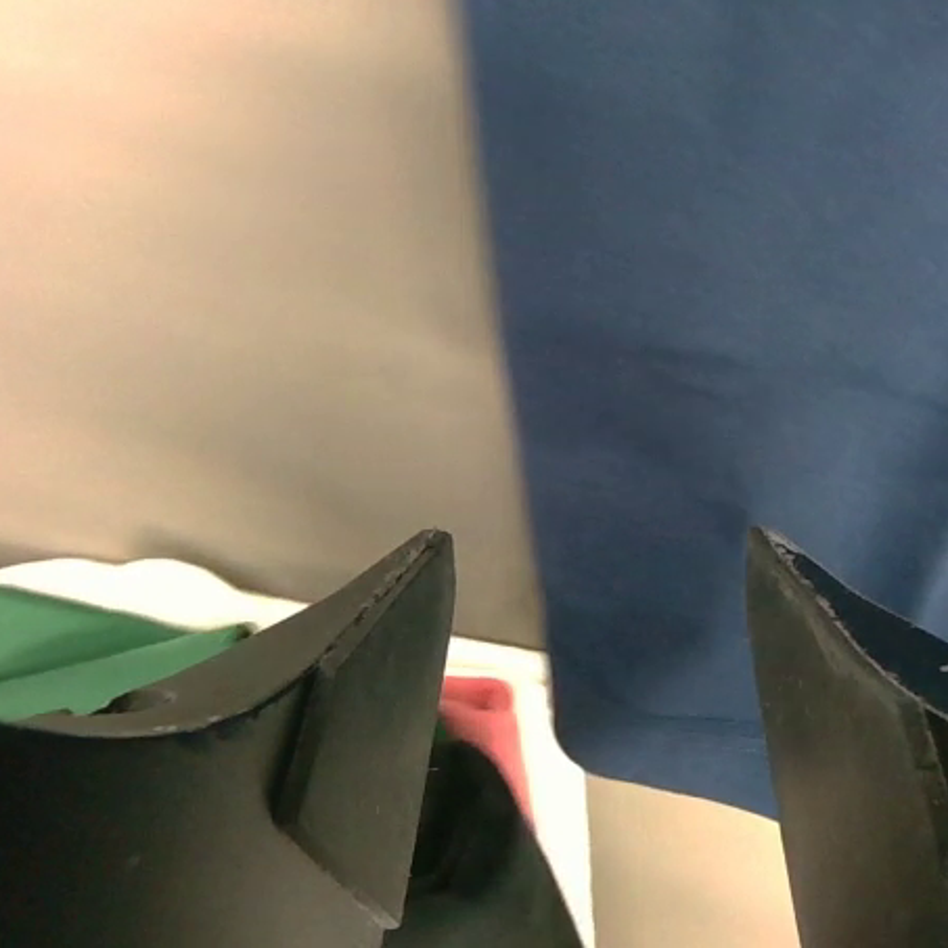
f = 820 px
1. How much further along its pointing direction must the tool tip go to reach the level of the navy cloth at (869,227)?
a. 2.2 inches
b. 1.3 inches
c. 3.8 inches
b.
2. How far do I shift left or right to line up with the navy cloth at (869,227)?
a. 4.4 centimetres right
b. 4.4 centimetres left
a.
